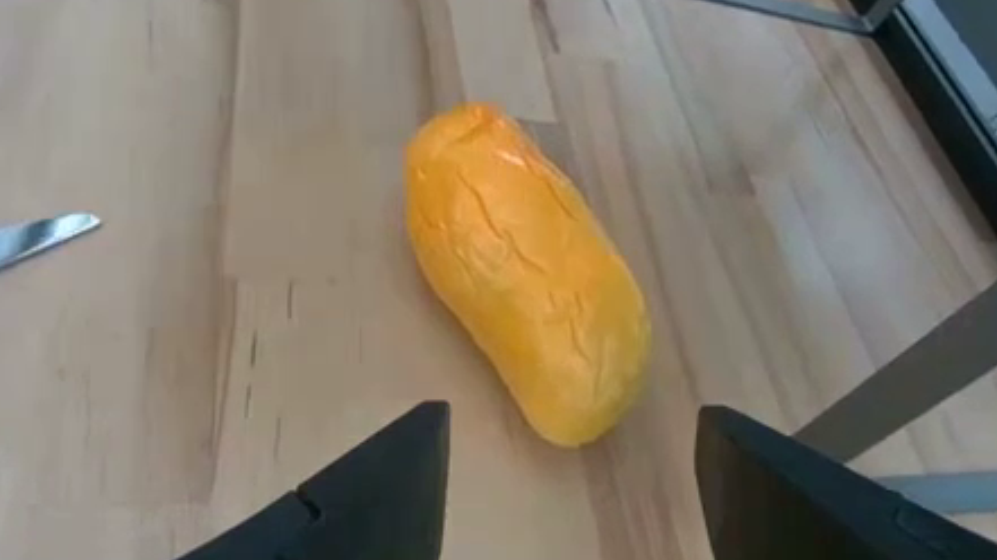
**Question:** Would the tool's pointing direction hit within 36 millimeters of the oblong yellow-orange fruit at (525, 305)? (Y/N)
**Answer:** Y

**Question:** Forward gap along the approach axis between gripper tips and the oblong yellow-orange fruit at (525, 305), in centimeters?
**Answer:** roughly 10.5 centimeters

